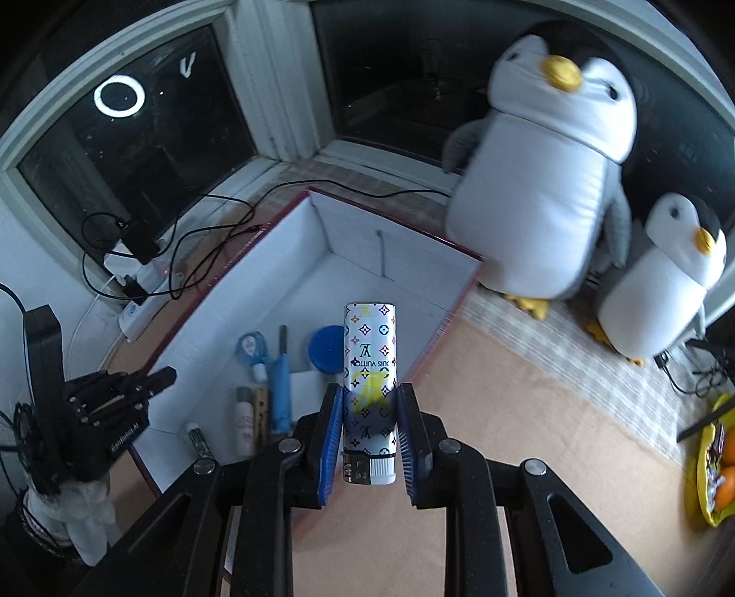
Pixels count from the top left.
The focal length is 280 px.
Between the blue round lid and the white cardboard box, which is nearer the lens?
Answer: blue round lid
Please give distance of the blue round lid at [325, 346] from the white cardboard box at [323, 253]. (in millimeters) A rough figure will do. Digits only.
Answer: 127
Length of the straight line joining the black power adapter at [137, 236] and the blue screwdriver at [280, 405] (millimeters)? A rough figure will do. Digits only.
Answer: 312
